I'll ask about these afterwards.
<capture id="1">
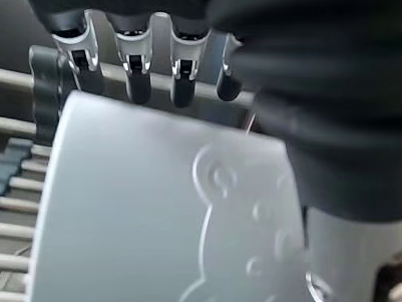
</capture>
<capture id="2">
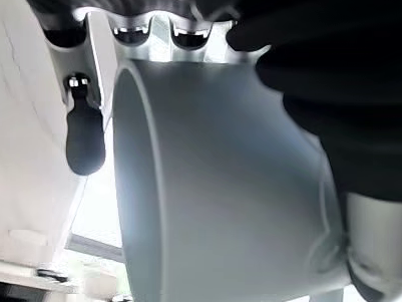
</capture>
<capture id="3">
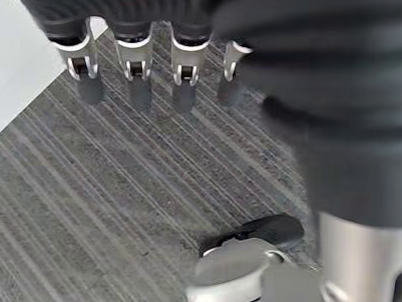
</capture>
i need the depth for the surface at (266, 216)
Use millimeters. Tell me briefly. About 587 millimetres.
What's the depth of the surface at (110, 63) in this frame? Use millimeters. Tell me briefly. It's about 700 millimetres away.
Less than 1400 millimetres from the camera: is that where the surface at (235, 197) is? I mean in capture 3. Yes.
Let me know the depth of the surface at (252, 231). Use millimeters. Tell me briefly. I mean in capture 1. That's 98 millimetres.
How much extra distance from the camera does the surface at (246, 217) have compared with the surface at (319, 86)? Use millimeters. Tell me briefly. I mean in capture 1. It's 35 millimetres farther away.
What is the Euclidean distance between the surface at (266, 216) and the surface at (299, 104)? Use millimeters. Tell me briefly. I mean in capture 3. About 542 millimetres, straight-line.
